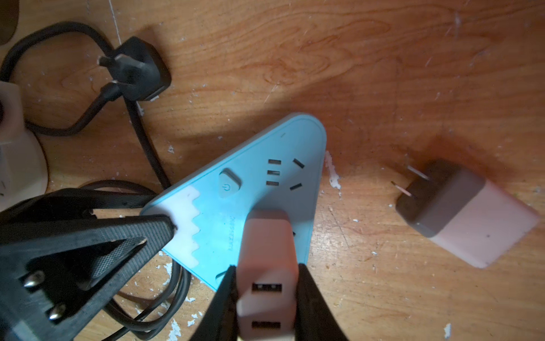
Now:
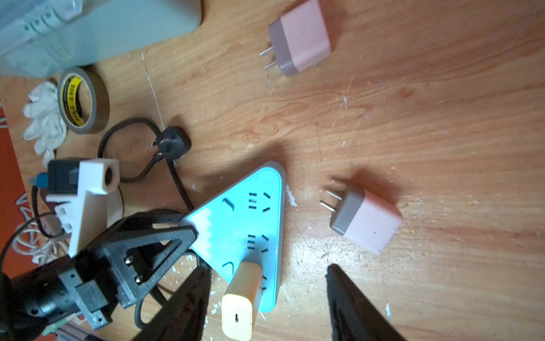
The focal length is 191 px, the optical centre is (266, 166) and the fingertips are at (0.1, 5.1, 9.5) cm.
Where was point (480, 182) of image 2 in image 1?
out of view
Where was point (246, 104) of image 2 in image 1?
[278, 16]
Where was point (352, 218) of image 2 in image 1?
[456, 211]
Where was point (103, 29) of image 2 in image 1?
out of view
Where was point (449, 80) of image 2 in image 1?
out of view
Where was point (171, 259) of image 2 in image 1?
[125, 271]
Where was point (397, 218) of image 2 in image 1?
[533, 216]
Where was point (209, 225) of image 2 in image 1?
[195, 213]
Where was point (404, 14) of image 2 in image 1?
out of view
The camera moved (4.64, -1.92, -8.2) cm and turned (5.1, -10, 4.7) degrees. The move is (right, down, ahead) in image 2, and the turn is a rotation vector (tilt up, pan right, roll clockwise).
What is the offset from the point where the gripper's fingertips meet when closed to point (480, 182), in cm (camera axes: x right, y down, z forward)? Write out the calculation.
Same point in image 1: out of view, so can't triangulate
Estimated depth ≈ 14.7 cm
Right of the camera = (x - centre x) * depth / focal length = (480 - 266) * 14.7 / 191 = 16.5 cm
Down from the camera = (y - centre y) * depth / focal length = (182 - 166) * 14.7 / 191 = 1.2 cm
From the fingertips = (right, down, depth) - fingertips = (16.5, 1.2, 14.7) - (0.1, 5.1, 9.5) = (16.4, -3.9, 5.2) cm
Is that point where the fingertips would close? no
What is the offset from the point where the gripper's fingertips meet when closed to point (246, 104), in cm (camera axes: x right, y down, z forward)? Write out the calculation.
Same point in image 1: (278, 16)
Lens distortion: small
With the camera's turn undone = (278, 16) rotated by (-5.1, 10, -4.7) degrees = (299, 37)
Shift in y = 37 - 104 = -67 px
Pixels from centre = 37 - 166 = -129 px
Depth = (focal length * move down - pixels from centre * move ahead) / shift = (191 * (-1.92) - (-129) * (-8.2)) / (-67) = (-366.72 - 1057.8) / (-67) = -1424.52 / (-67) = 21.3 cm
Right of the camera ≈ -2.2 cm
Down from the camera ≈ -6.4 cm
From the fingertips = (right, down, depth) - fingertips = (-2.2, -6.4, 21.3) - (0.1, 5.1, 9.5) = (-2.3, -11.5, 11.8) cm
Is that point where the fingertips would close? no
